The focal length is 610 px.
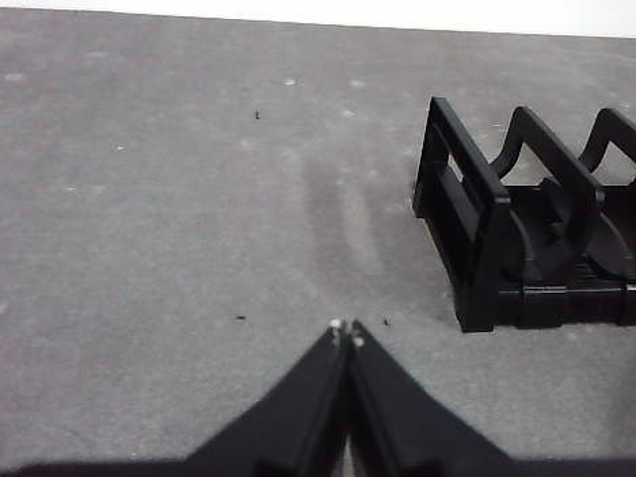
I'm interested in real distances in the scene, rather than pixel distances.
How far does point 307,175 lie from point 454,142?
0.130 metres

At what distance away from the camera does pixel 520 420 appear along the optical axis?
26.6 cm

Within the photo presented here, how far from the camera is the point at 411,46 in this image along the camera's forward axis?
0.690 meters

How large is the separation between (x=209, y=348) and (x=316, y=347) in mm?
182

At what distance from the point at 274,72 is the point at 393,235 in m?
0.285

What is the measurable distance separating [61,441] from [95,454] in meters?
0.015

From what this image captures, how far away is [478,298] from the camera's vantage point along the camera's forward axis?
0.985 ft

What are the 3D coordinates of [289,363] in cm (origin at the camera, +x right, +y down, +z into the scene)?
(-1.3, 5.7, 28.5)

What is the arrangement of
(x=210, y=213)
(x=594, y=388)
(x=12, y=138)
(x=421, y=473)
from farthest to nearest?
(x=12, y=138) → (x=210, y=213) → (x=594, y=388) → (x=421, y=473)

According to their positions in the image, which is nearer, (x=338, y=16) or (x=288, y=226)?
(x=288, y=226)

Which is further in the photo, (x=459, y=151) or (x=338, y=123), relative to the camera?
(x=338, y=123)

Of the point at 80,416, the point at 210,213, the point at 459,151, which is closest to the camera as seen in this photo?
the point at 80,416

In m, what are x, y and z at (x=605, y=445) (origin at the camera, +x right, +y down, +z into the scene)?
(0.121, 0.087, 0.258)

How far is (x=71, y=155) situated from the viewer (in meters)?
0.432

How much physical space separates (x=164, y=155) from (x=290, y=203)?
0.107m

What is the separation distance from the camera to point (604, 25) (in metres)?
0.774

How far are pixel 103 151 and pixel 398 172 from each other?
8.23 inches

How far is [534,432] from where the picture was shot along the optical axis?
0.857ft

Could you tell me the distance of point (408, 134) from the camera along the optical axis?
0.498m

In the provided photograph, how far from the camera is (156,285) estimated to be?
32.4cm

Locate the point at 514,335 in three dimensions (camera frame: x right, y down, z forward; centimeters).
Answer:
(10.0, 4.9, 31.0)

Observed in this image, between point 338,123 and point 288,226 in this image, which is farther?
point 338,123

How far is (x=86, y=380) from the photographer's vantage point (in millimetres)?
271
